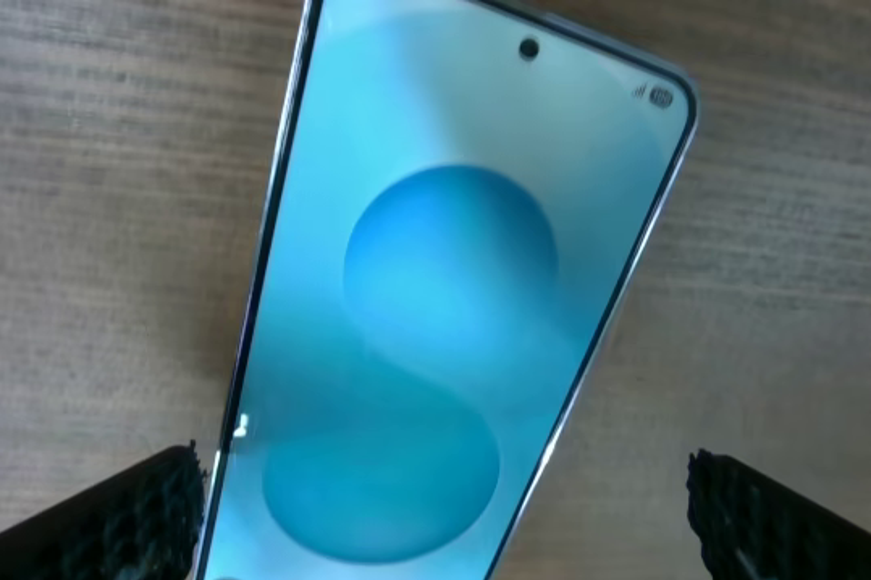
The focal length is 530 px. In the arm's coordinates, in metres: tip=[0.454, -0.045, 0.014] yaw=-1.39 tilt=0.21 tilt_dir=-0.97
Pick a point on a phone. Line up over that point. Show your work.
Phone: at (485, 130)
Going straight down, the gripper lands at: (435, 419)
Gap right in the image: about 0.009 m
Gap up in the image: about 0.059 m
Image right, in the arm's axes = (cos(yaw), sin(yaw)) = (cos(-1.39), sin(-1.39)) = (0.180, -0.984)
Image up, in the arm's axes = (-sin(yaw), cos(yaw)) = (0.984, 0.180)
Move = gap right * image right + gap up * image up = 0.009 * (0.180, -0.984) + 0.059 * (0.984, 0.180) = (0.060, 0.002) m
Goal = tip + move = (0.454, -0.045) + (0.060, 0.002) = (0.514, -0.043) m
Length of the move = sqrt(0.060^2 + 0.002^2) = 0.060 m
Lined up before the move (within 0.02 m)? 0.060 >= 0.02, so no
